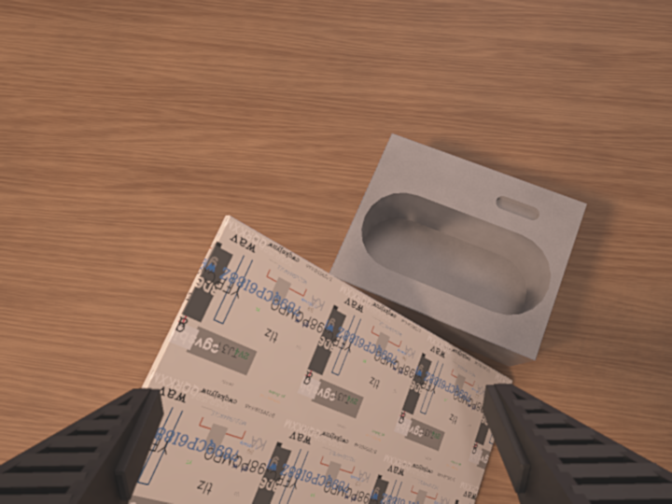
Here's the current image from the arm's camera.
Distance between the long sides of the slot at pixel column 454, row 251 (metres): 0.049
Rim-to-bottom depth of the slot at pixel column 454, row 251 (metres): 0.045
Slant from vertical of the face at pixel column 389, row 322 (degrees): 48
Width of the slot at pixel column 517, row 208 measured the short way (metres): 0.008
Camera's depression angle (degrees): 74
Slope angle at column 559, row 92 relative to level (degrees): 0
